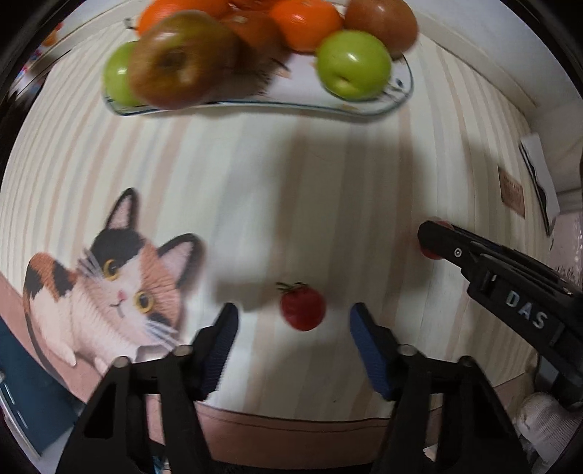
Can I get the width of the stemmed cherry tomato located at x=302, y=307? 2.6 cm.
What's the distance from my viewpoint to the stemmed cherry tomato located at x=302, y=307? 12.0 cm.
